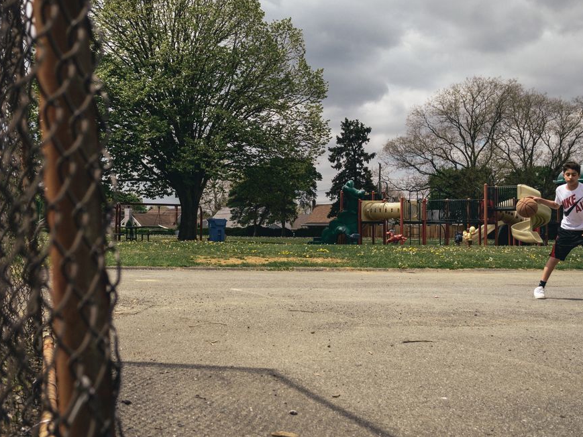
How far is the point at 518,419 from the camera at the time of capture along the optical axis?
3.42 metres

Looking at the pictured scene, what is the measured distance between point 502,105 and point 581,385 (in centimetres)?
5089

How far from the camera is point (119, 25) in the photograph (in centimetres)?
3152

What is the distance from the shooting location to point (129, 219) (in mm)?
33810

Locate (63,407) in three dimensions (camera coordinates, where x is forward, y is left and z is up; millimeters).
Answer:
(1315, 473, -391)

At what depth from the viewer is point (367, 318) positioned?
6.54 meters

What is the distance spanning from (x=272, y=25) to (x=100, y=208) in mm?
34168

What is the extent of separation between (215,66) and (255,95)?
290cm

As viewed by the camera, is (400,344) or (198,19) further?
(198,19)

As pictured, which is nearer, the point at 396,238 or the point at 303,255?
the point at 303,255

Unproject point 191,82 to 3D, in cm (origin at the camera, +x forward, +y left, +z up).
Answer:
(3210, 513, 700)

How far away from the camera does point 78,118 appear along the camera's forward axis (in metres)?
1.29

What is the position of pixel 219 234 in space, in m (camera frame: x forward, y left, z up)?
(31.66, 3.60, -0.81)

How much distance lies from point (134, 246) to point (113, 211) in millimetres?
19749

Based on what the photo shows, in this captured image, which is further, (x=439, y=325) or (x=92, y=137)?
(x=439, y=325)

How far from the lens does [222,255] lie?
16794 millimetres

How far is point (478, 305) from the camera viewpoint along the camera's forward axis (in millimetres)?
7568

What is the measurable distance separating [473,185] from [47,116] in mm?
52760

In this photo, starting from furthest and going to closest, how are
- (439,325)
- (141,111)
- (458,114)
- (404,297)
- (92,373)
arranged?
(458,114)
(141,111)
(404,297)
(439,325)
(92,373)

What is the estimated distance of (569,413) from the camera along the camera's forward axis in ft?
11.6

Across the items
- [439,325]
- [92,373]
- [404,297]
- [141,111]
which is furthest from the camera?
[141,111]

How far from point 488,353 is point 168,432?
2.80 metres

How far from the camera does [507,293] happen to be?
9.03m
